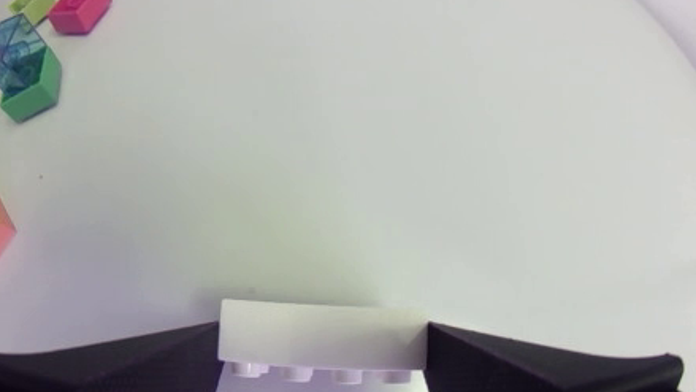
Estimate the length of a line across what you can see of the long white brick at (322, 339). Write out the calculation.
Actual size ≈ 2.0 cm
Endpoints: (321, 370), (325, 305)
Size in pixels = √((325 − 321)² + (370 − 305)²) = 65 px
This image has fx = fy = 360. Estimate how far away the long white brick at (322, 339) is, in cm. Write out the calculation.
Distance = focal length × actual size ÷ size in pixels = 360 × 2.0 ÷ 65 = 11.1 cm
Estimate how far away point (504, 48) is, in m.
0.19
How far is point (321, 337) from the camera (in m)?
0.10
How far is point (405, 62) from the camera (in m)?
0.18
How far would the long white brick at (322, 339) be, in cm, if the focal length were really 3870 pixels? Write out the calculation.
Distance = focal length × actual size ÷ size in pixels = 3870 × 2.0 ÷ 65 = 119.1 cm
